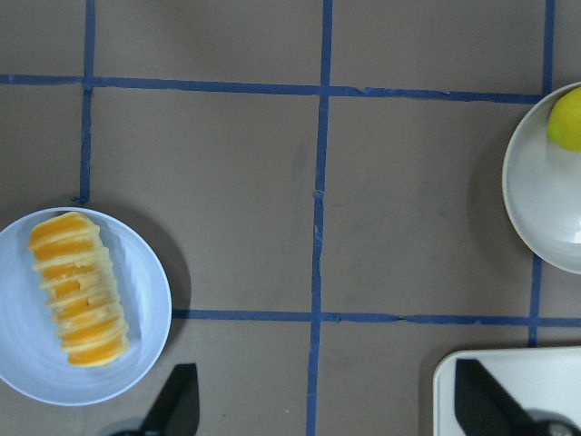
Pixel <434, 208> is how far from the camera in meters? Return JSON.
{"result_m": 0.449}
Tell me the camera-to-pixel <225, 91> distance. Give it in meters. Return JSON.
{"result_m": 0.437}
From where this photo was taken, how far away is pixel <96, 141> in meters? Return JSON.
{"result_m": 0.435}
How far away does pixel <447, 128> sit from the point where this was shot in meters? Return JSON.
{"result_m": 0.445}
